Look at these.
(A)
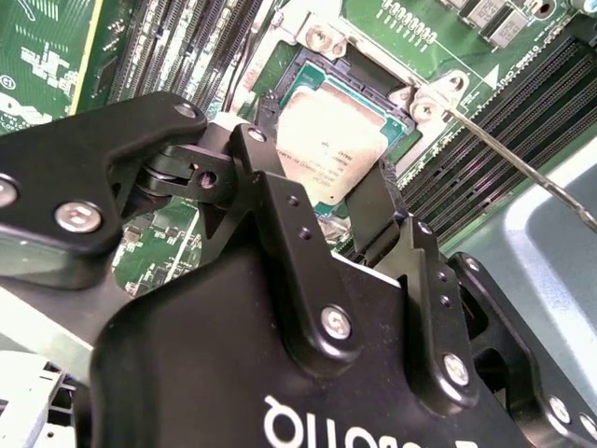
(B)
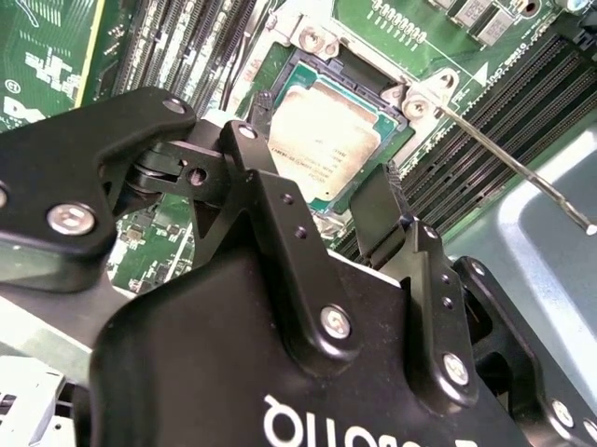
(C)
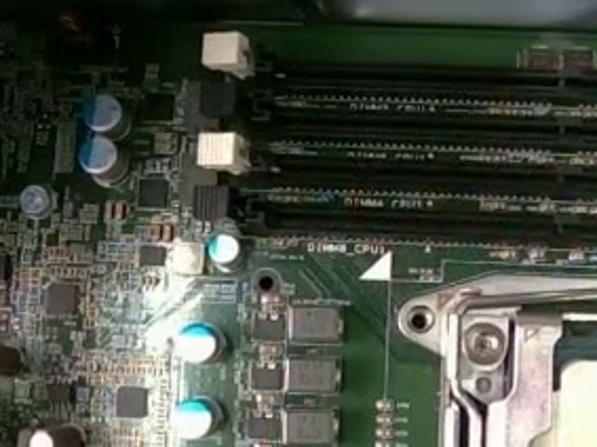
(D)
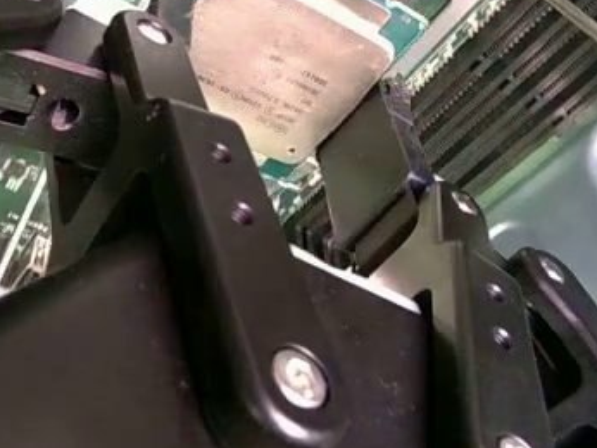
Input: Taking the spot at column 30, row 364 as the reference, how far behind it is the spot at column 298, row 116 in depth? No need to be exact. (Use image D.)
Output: 0.10 meters.
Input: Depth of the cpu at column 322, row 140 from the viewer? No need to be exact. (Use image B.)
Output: 0.14 meters.
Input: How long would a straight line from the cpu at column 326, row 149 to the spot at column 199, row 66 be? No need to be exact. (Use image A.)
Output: 0.05 meters.
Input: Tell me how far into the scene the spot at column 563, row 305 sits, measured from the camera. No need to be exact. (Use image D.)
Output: 0.12 meters.
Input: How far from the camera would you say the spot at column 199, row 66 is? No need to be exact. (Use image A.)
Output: 0.13 meters.
